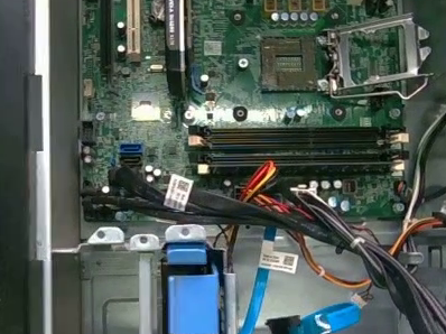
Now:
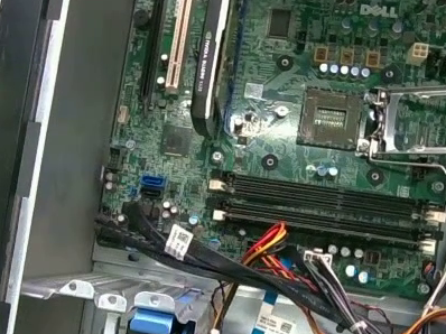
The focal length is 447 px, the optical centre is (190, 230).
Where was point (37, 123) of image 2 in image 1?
[38, 76]
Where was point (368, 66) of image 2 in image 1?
[315, 10]
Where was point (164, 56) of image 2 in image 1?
[120, 24]
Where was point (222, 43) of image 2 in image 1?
out of view
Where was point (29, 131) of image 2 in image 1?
[32, 85]
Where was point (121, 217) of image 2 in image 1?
[106, 189]
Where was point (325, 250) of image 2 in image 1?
[308, 186]
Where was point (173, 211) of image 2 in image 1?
[156, 174]
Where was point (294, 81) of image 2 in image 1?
[248, 33]
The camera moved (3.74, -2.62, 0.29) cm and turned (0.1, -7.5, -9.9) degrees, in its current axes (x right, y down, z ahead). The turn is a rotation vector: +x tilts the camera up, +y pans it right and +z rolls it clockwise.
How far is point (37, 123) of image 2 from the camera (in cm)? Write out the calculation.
Same point in image 1: (38, 76)
Lens distortion: small
Without the rotation = (38, 76) rotated by (-0.1, 7.5, 9.9) degrees = (128, 63)
Shift in x = 128 − 37 = 91 px
Pixels from centre = 128 − 190 = -62 px
Depth = (focal length × move right − pixels from centre × move ahead) / shift = (447 × 3.74 − (-62) × 0.29) / 91 = (1671.78 − (-17.98)) / 91 = 1689.76 / 91 = 18.6 cm
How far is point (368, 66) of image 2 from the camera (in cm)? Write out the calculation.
Same point in image 1: (315, 10)
Lens distortion: small
Without the rotation = (315, 10) rotated by (-0.1, 7.5, 9.9) degrees = (419, 31)
Shift in x = 419 − 368 = 51 px
Pixels from centre = 419 − 190 = 229 px
Depth = (focal length × move right − pixels from centre × move ahead) / shift = (447 × 3.74 − 229 × 0.29) / 51 = (1671.78 − 66.41) / 51 = 1605.37 / 51 = 31.5 cm
